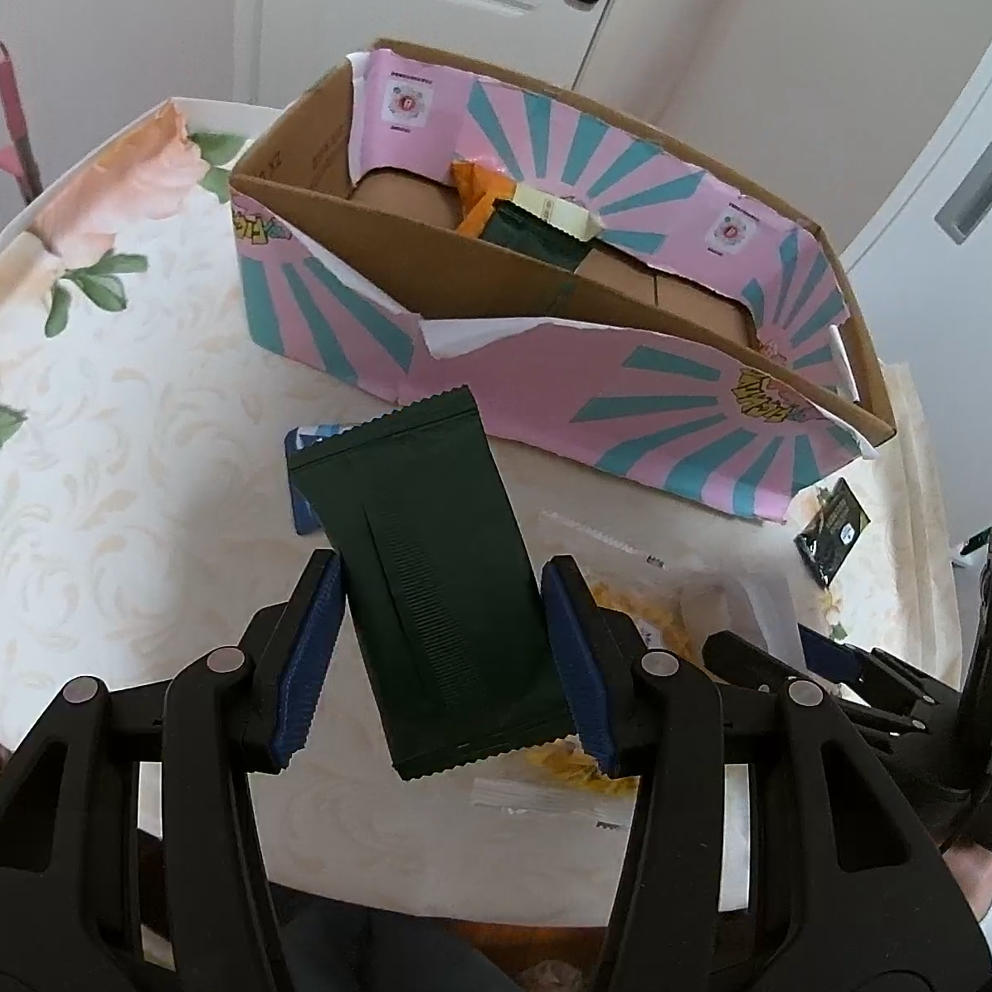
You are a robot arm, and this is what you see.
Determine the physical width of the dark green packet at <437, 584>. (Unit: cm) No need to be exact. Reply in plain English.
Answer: The width of the dark green packet at <437, 584> is 4 centimetres.
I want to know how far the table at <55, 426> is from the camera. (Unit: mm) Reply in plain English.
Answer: From where the picture was taken, the table at <55, 426> is about 193 millimetres away.
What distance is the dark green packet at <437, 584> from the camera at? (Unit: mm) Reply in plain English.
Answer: The depth of the dark green packet at <437, 584> is 115 millimetres.
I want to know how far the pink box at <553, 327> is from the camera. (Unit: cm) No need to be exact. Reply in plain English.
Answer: The pink box at <553, 327> is at a depth of 17 centimetres.
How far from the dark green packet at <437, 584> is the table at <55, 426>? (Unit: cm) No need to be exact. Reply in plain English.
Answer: The estimated distance from the dark green packet at <437, 584> to the table at <55, 426> is 21 centimetres.
